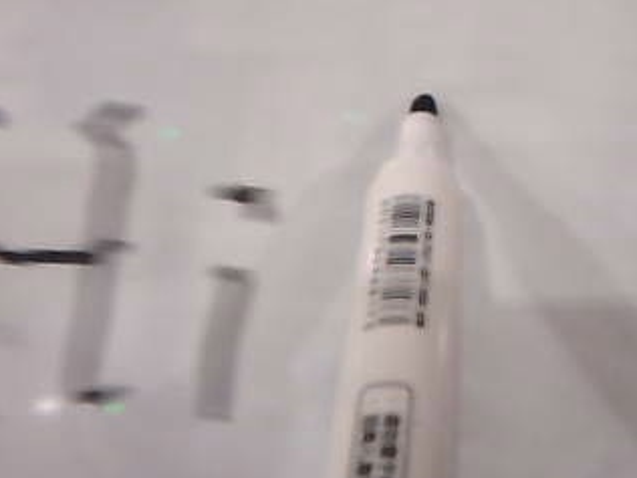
> Quick one: depth of the point at (232, 99)?
17.8 centimetres
> How much distance separates the camera from the point at (438, 408)?
10.6 centimetres
> Give the depth of the point at (353, 420) relative to the camera.
10.5 centimetres
> Distance of the point at (232, 99) relative to the point at (353, 420)?
8.9 centimetres
> Of the two, the point at (563, 202) and the point at (73, 41), which one is farther back?
the point at (73, 41)
> the point at (259, 259) further from lens than the point at (593, 239)
Return a boolean.
true
> How far is the point at (563, 202) located from the point at (438, 408)?
6.5 centimetres
> What's the straight distance from the point at (593, 239) over to the point at (73, 41)?
10.8 centimetres
